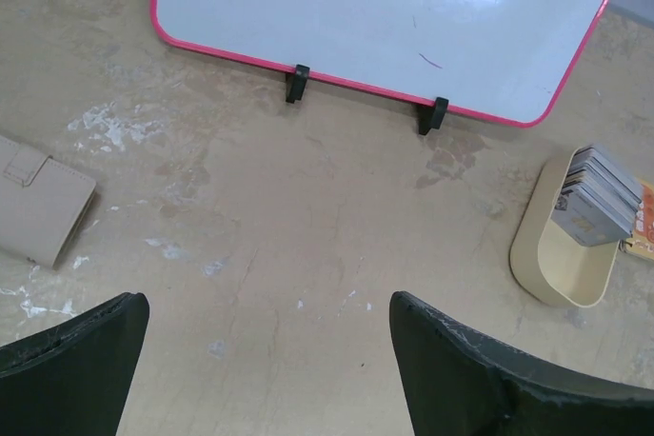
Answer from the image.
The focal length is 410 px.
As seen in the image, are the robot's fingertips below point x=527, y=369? no
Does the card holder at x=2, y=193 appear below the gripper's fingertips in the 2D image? no
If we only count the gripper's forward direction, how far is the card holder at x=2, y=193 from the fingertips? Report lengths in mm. 143
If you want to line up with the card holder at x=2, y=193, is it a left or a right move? left
